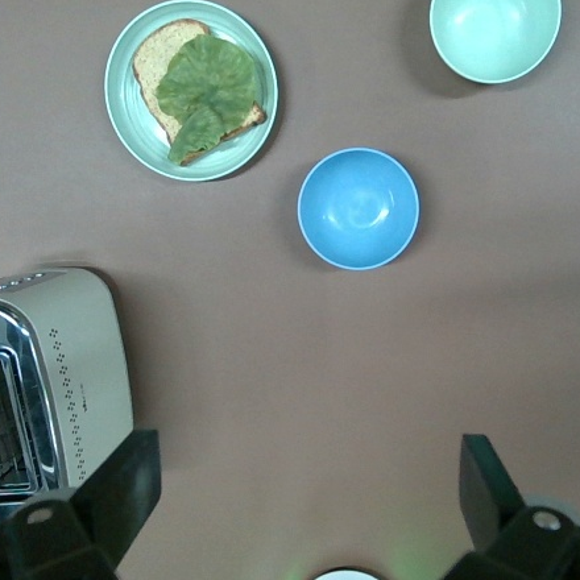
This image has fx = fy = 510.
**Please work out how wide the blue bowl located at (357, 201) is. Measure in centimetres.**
13.6 centimetres

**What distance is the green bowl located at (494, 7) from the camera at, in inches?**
22.1 inches

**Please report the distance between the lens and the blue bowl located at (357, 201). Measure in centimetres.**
61.0 centimetres

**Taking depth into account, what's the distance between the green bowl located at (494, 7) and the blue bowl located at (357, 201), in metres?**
0.262 metres

